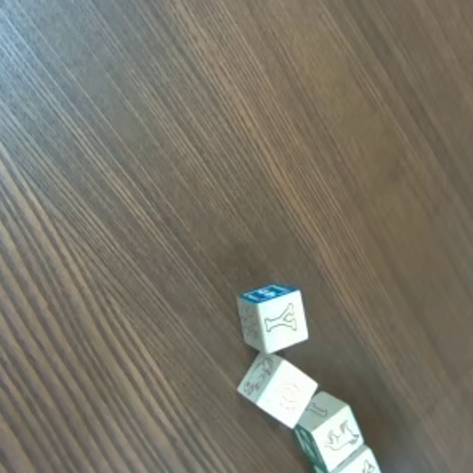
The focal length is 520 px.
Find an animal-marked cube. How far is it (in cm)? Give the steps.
Location: (274, 327)
Edges: (266, 285), (278, 350)
Span in the image = sqrt((278 - 266)^2 + (350 - 285)^2) = 66 px
Real span ≈ 3.8 cm
Distance from the camera = focal length * real span / span in the image = 520 * 3.8 / 66 = 29.9 cm
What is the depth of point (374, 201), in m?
0.37
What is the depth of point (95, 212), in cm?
28.6
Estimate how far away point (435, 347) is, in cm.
39.1
